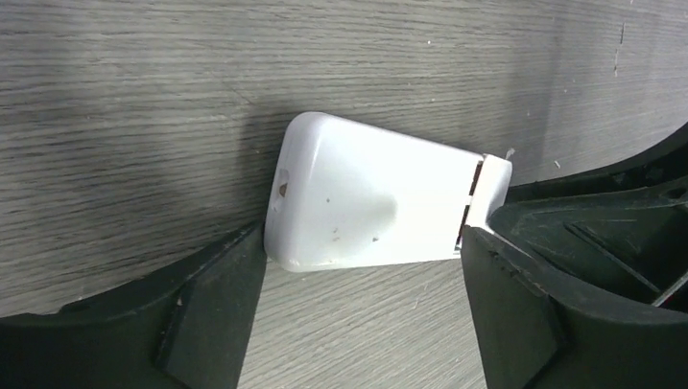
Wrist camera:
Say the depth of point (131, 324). 0.07 meters
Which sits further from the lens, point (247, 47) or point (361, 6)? Point (361, 6)
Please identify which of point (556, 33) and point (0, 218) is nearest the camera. Point (0, 218)
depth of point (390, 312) 0.21 meters
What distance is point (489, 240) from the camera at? 0.12 meters
